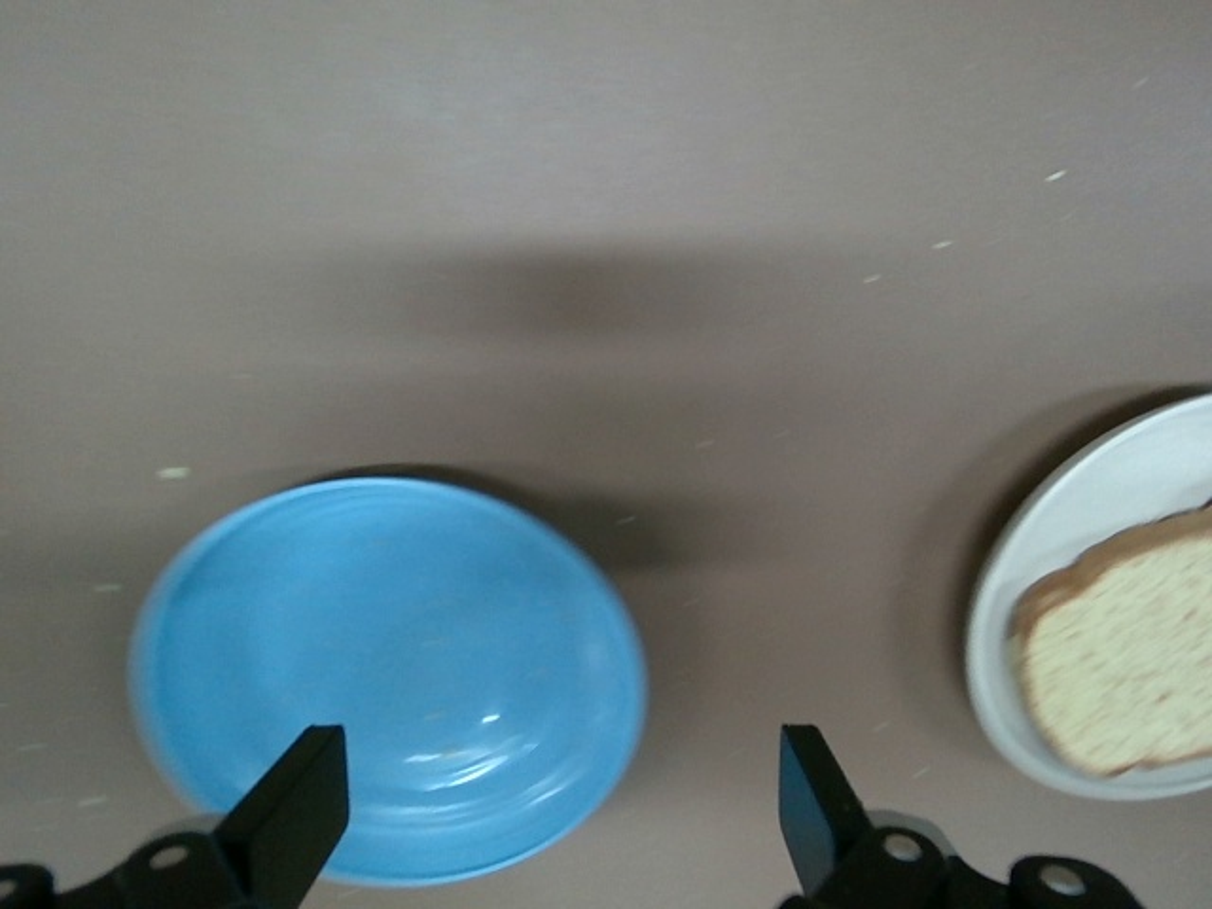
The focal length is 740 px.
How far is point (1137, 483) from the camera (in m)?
0.309
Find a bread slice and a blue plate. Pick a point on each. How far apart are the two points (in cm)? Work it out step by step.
Bread slice: at (1112, 633), depth ≈ 32.3 cm
Blue plate: at (413, 614), depth ≈ 30.8 cm
Gap across the image ≈ 30.6 cm
Depth gap = 32.3 − 30.8 = 1.5 cm
Distance = √(gap across the image² + depth gap²) = √(30.6² + 1.5²) = 30.6 cm
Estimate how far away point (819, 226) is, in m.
0.272
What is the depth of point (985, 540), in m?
0.323
